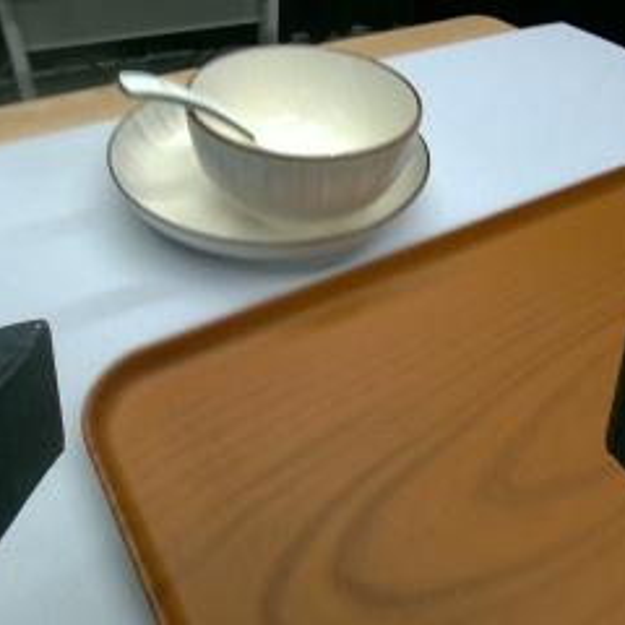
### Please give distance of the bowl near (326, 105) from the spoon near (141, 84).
0.110 m

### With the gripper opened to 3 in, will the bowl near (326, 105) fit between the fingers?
no

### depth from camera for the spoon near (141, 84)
0.248 m

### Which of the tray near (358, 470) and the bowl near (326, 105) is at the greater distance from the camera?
the bowl

